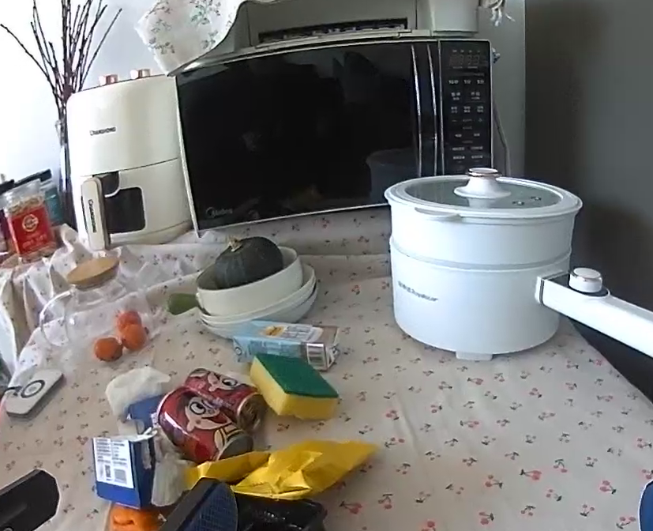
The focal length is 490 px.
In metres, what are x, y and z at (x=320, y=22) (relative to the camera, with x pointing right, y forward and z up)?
(-0.027, 0.694, 0.378)

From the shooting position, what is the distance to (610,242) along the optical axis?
64.9 cm

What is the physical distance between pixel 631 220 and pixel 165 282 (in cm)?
71.3

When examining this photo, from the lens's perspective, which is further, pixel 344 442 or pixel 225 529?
pixel 344 442

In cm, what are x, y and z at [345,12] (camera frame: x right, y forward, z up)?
(0.9, 68.3, 39.2)

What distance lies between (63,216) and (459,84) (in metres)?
0.81

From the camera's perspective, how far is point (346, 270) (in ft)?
2.54

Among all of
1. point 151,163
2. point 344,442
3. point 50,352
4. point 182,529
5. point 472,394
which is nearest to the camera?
point 182,529

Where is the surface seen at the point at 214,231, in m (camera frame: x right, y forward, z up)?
(-0.182, 0.774, 0.057)

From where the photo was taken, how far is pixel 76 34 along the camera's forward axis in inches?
33.21

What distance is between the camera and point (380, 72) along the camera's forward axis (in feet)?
2.10

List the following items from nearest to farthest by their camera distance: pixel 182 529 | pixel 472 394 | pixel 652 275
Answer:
pixel 182 529 < pixel 472 394 < pixel 652 275

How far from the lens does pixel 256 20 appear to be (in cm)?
68.1

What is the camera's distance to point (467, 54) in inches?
24.56

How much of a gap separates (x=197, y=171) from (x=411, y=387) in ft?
1.41

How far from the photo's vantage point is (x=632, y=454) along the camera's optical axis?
13.50 inches

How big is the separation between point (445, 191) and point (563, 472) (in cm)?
36.4

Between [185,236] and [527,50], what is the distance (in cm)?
75.4

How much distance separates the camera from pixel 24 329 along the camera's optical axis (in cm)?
78.2

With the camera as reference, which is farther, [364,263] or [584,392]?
[364,263]

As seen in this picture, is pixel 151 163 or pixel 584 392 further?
pixel 151 163

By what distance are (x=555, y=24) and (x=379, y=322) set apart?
0.62 metres

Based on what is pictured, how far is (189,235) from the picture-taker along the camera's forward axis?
2.703ft
